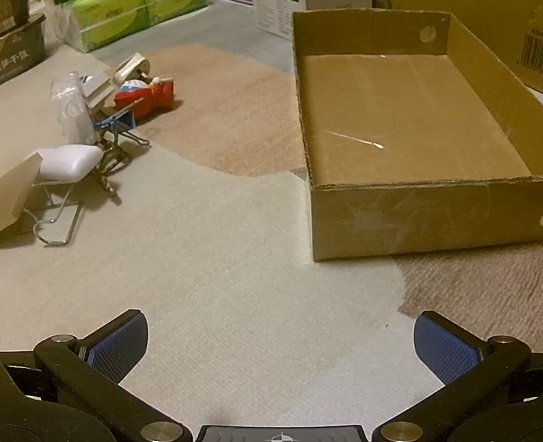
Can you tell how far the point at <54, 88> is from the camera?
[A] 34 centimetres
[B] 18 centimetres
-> A
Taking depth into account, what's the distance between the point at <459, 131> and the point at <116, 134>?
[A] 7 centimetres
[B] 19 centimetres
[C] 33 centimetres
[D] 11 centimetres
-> C
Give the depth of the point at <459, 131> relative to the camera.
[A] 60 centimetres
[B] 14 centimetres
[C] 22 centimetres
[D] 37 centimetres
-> D
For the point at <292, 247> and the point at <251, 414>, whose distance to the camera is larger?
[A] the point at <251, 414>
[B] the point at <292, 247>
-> B
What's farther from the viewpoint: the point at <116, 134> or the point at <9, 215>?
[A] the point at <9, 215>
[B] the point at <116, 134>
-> B
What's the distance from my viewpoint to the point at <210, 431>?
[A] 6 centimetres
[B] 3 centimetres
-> A
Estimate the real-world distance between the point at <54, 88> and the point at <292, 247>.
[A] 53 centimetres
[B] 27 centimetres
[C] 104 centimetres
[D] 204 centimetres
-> B
